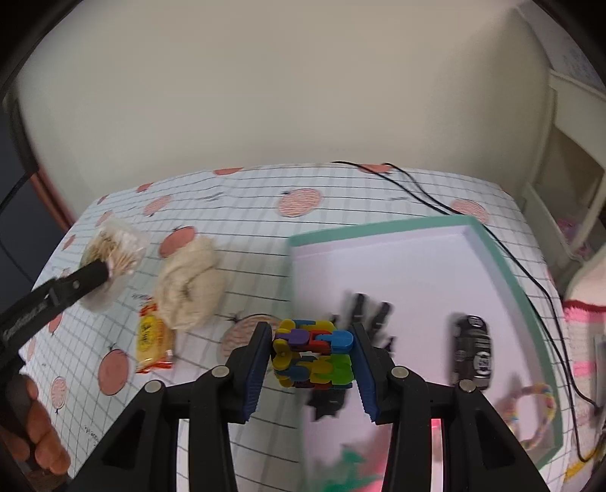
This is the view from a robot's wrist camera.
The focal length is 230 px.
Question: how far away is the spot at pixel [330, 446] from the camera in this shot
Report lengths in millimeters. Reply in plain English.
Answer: From the lens, the spot at pixel [330, 446] is about 138 millimeters away.

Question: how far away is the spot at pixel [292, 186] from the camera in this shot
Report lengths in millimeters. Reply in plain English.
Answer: From the lens, the spot at pixel [292, 186] is about 361 millimeters away.

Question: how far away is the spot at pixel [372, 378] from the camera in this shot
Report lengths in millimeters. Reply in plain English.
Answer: From the lens, the spot at pixel [372, 378] is about 75 millimeters away.

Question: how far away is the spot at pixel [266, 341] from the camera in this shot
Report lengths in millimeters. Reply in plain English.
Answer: From the lens, the spot at pixel [266, 341] is about 103 millimeters away.

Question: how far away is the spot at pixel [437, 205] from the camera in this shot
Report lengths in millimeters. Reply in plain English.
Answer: From the lens, the spot at pixel [437, 205] is about 292 millimeters away.

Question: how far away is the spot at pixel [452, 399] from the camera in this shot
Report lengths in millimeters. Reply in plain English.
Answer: From the lens, the spot at pixel [452, 399] is about 62 millimeters away.

